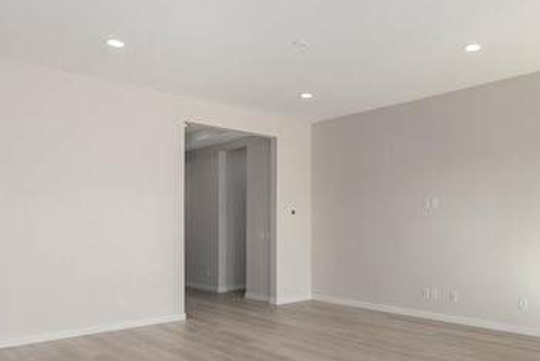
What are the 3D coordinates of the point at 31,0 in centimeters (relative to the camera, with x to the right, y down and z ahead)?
(-174, -133, 395)

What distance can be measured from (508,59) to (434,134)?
5.23ft

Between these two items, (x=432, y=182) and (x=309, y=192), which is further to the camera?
(x=309, y=192)

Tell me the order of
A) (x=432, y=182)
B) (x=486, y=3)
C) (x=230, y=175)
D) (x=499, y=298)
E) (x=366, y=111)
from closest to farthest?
(x=486, y=3)
(x=499, y=298)
(x=432, y=182)
(x=366, y=111)
(x=230, y=175)

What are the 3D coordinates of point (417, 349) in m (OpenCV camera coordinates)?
(1.50, 1.72, 4.35)

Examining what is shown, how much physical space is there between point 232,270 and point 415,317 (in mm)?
4238

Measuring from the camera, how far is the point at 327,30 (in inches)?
162

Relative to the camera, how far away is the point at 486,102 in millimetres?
5391

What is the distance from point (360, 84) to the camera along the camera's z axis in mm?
5652

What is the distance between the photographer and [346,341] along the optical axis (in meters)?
4.78

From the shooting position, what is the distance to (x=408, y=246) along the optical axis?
20.3ft

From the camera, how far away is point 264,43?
4514 mm

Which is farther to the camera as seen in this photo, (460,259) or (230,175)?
(230,175)

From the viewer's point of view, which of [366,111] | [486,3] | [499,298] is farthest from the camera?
[366,111]

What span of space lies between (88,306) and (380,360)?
11.4 feet

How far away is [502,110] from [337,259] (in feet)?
11.2

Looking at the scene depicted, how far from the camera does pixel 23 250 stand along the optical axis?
5304 millimetres

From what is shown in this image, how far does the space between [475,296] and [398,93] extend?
2832 millimetres

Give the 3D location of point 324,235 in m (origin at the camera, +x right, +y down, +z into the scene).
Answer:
(0.95, 0.92, 7.54)

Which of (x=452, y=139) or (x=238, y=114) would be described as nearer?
(x=452, y=139)

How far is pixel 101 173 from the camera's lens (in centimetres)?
585

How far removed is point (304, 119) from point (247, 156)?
4.22 ft

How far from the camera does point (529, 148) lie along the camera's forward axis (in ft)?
16.1
